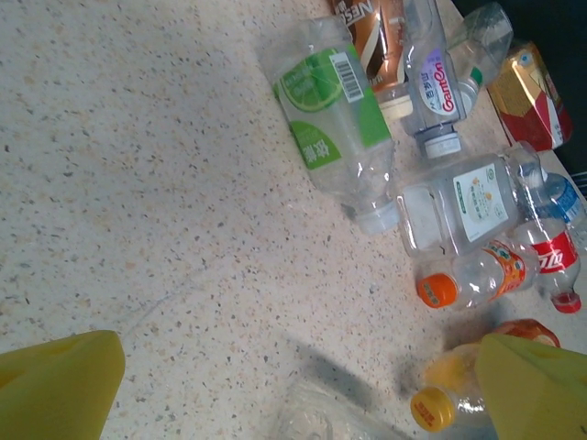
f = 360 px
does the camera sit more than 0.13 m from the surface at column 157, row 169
yep
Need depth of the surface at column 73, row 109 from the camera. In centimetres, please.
Its depth is about 19.7 cm.
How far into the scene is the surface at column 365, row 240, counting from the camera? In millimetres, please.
316 mm.
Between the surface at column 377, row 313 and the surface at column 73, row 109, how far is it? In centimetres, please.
Estimated: 26.9 cm.
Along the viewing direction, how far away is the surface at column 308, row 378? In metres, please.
I'd say 0.261 m.
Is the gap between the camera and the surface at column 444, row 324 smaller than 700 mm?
yep
